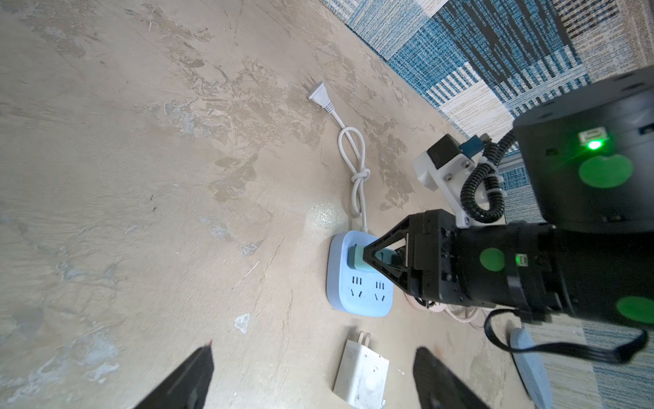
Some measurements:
nearer the camera? the point at (297, 296) or the point at (536, 289)
A) the point at (536, 289) B) the point at (297, 296)
Answer:
A
nearer the camera? the point at (465, 213) or the point at (355, 311)
A) the point at (465, 213) B) the point at (355, 311)
Answer:
A
what depth is the point at (168, 109) at
A) 23 cm B) 35 cm
Answer:
A
The point at (56, 54) is how far from the camera?
A) 9 cm B) 38 cm C) 77 cm D) 19 cm
Answer:
D
